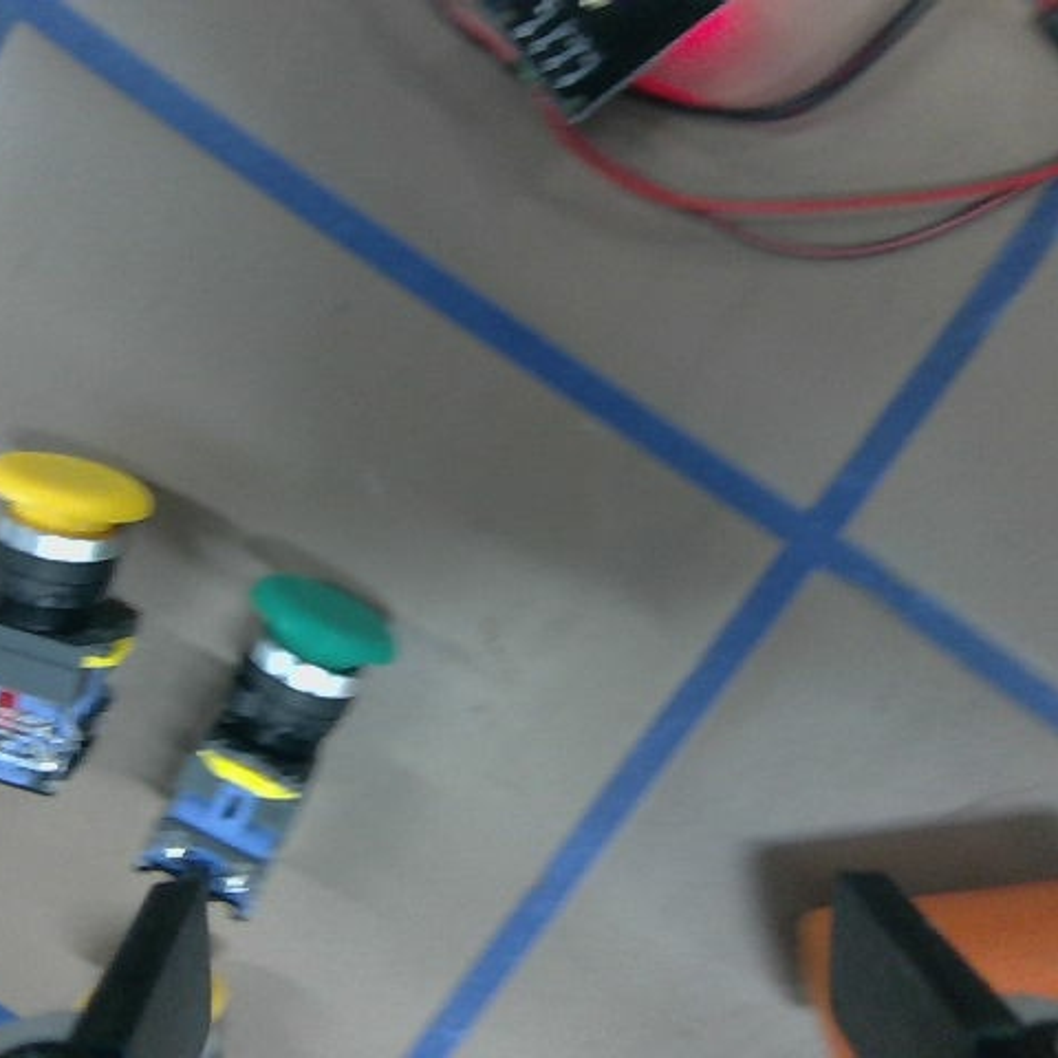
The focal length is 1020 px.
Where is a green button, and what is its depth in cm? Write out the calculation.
Location: (340, 633)
Endpoints: (253, 589), (391, 658)
Size in pixels = √((391 - 253)² + (658 - 589)²) = 154 px
Physical size ≈ 3.8 cm
Distance from the camera = focal length · physical size / size in pixels = 1020 · 3.8 / 154 = 25.2 cm
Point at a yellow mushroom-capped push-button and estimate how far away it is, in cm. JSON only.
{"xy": [56, 494], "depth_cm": 23.6}
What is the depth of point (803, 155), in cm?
25.1
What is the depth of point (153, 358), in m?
0.263
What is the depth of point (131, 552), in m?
0.270
